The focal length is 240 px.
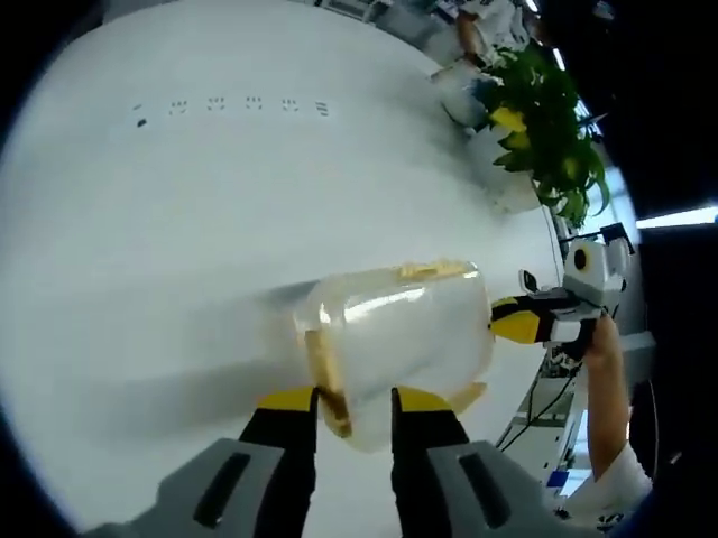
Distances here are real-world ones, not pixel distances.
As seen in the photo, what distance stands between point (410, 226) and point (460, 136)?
1.279ft

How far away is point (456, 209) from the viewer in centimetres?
34.8

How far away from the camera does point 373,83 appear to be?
1.034 ft

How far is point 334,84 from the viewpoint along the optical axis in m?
0.262

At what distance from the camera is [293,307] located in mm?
181

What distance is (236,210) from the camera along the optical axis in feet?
0.551

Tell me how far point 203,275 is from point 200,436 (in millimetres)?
123

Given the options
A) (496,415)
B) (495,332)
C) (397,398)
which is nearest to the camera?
(397,398)

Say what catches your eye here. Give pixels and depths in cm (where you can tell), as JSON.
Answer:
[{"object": "potted plant", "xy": [550, 135]}, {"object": "smooth white desk", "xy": [224, 191], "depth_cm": 16.4}]

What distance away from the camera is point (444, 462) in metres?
0.046

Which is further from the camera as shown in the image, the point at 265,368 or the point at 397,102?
the point at 397,102

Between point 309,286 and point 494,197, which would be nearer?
point 309,286

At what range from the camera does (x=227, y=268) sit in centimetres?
15.8

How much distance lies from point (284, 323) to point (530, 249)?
0.743m

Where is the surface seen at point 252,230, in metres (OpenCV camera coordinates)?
(-0.082, -0.038, 0.174)

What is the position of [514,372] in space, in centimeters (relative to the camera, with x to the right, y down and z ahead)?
(33.4, 20.0, 38.7)

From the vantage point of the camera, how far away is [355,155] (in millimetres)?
249

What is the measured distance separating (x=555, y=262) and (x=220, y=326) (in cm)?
139.0
